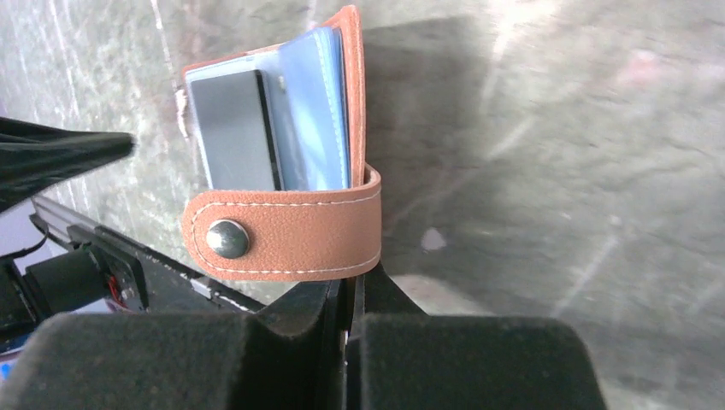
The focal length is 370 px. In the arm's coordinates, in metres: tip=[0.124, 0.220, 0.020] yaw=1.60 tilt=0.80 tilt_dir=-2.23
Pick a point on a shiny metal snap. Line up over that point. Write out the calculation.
Shiny metal snap: at (227, 238)
Where the gripper would land: (375, 237)
Gap right in the picture ≈ 0.016 m, ignoring height (the point only appears left of the landing spot because of the viewpoint)
Gap up in the picture ≈ 0.036 m
Picture right, in the arm's axes = (cos(yaw), sin(yaw)) = (cos(1.60), sin(1.60)) = (-0.029, 1.000)
Picture up, in the arm's axes = (-sin(yaw), cos(yaw)) = (-1.000, -0.029)
Move = gap right × picture right + gap up × picture up = 0.016 × (-0.029, 1.000) + 0.036 × (-1.000, -0.029) = (-0.036, 0.015) m
Goal = tip + move = (0.124, 0.220) + (-0.036, 0.015) = (0.088, 0.235) m
Length of the move = √((-0.036)² + 0.015²) = 0.039 m
Already lined up (within 0.02 m)? 0.039 ≥ 0.02, so no
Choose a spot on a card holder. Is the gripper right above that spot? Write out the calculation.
Card holder: at (291, 231)
Where the gripper would land: (375, 237)
Gap right in the picture ≈ 0.025 m, ignoring height (the point only appears left of the landing spot because of the viewpoint)
Gap up in the picture ≈ 0.035 m
Picture right, in the arm's axes = (cos(yaw), sin(yaw)) = (cos(1.60), sin(1.60)) = (-0.029, 1.000)
Picture up, in the arm's axes = (-sin(yaw), cos(yaw)) = (-1.000, -0.029)
Move = gap right × picture right + gap up × picture up = 0.025 × (-0.029, 1.000) + 0.035 × (-1.000, -0.029) = (-0.036, 0.024) m
Goal = tip + move = (0.124, 0.220) + (-0.036, 0.024) = (0.088, 0.244) m
Length of the move = √((-0.036)² + 0.024²) = 0.043 m
Lined up (within 0.02 m)? 0.043 ≥ 0.02, so no
